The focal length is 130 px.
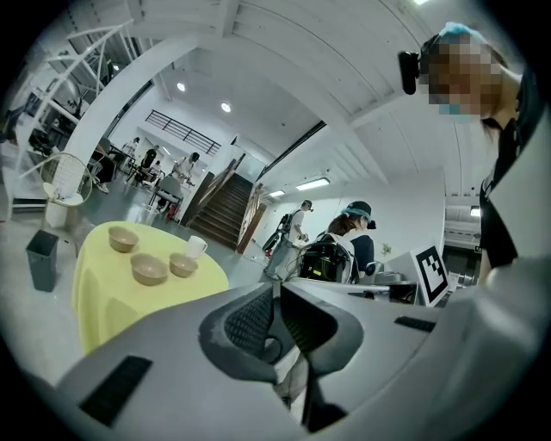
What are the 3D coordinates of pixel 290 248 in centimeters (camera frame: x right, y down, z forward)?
(29.5, 56.2, 250.4)

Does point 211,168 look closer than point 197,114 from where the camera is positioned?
Yes

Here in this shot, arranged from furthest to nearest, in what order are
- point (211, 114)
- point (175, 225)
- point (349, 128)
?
point (211, 114), point (175, 225), point (349, 128)

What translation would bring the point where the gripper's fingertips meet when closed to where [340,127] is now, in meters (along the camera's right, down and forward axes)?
(0.848, -1.268, 1.290)

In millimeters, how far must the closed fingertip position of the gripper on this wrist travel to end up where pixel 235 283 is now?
1587

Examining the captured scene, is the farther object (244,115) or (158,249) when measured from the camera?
(244,115)

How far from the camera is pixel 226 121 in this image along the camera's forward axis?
19.064 feet

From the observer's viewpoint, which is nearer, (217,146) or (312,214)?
(312,214)

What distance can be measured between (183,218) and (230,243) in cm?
116.0

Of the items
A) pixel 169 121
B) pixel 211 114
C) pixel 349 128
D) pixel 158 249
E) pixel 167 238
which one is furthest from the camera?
pixel 211 114

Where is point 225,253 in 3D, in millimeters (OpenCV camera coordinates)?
(-958, 644, 2341)

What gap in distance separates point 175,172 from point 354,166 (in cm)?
391.7

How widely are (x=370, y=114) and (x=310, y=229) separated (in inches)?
100.14

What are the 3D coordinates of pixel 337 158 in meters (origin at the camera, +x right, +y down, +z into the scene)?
(1.224, -1.200, 2.276)

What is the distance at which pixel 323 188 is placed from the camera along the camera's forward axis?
344.3cm

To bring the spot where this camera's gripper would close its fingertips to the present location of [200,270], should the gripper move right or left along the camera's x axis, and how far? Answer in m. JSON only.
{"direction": "left", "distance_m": 0.340}

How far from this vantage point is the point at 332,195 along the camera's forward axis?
297.1 cm

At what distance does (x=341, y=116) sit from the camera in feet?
4.110

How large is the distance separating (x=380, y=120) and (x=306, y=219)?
269.0 cm

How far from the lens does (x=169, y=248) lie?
1.683 ft

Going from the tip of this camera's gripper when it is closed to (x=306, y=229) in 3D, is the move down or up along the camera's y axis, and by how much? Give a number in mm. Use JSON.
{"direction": "down", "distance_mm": 193}

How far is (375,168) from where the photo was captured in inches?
66.28

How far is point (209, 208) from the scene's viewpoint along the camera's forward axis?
333.1cm

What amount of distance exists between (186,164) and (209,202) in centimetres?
124.4

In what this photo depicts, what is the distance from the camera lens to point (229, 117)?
555.2 cm

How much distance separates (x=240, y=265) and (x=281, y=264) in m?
0.803

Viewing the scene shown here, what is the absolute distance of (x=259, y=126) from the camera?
5.729 metres
